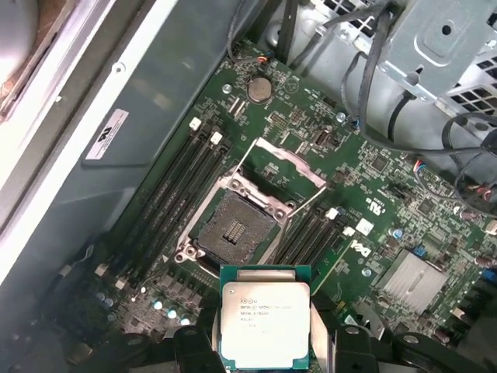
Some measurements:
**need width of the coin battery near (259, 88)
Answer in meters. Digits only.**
0.020

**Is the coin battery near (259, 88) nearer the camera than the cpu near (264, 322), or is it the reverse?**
cpu

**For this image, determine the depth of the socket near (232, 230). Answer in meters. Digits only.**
0.274

